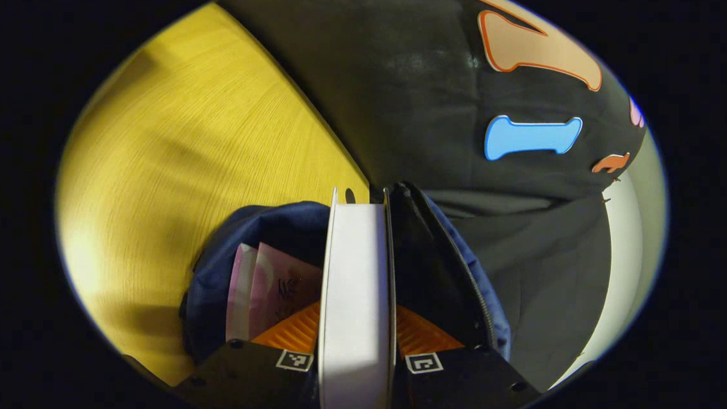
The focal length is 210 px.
1. Which is the far one, the white book located at [357, 302] or the surface at [493, 95]?
the surface at [493, 95]
2. Quick one: depth of the surface at [416, 331]? Report lengths in inches.
3.3 inches
3. Depth estimate for the surface at [334, 324], please. Report lengths in inches.
3.3 inches
4. 5.1 inches: is the surface at [290, 71] farther than that from the camera? (Y/N)
Y
5. between the surface at [451, 108] and the surface at [446, 188] which is further from camera
the surface at [446, 188]
6. what is distance of the surface at [476, 106] to the camera
Report lengths in inches.
10.9 inches
